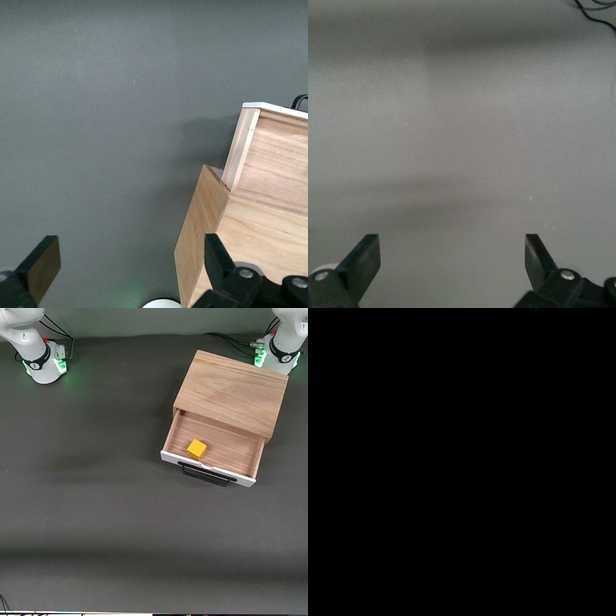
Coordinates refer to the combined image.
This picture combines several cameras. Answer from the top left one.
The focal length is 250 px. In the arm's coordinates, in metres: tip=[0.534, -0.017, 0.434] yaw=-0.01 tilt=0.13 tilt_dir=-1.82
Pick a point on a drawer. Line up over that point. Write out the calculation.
Drawer: pixel (288, 166)
Spot straight below the gripper: (150, 143)
Error right in the picture ≈ 0.271 m
Error up in the picture ≈ -0.030 m
Picture right, in the arm's axes = (cos(yaw), sin(yaw)) = (cos(-0.01), sin(-0.01)) = (1.000, -0.010)
Picture up, in the arm's axes = (-sin(yaw), cos(yaw)) = (0.010, 1.000)
Move = error right × picture right + error up × picture up = 0.271 × (1.000, -0.010) + (-0.030) × (0.010, 1.000) = (0.271, -0.033) m
New position = tip + move = (0.534, -0.017) + (0.271, -0.033) = (0.805, -0.050) m
Length of the move = √(0.271² + (-0.033)²) = 0.273 m
Lined up before moving (within 0.02 m)? 0.273 ≥ 0.02, so no
